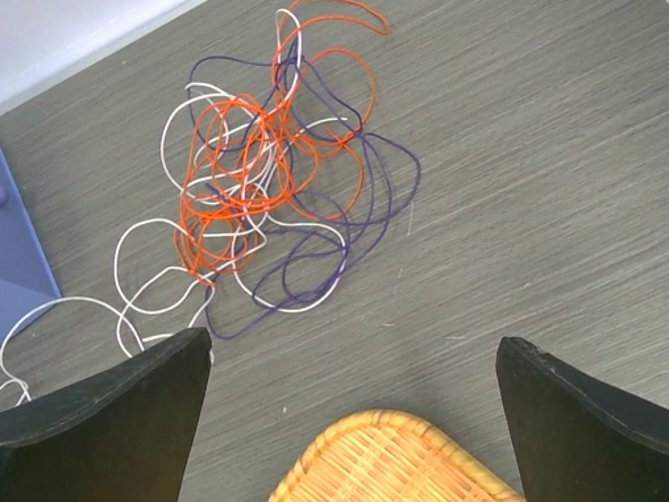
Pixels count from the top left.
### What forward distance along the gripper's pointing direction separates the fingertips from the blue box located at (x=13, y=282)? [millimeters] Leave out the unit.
180

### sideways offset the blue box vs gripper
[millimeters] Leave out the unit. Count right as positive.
-273

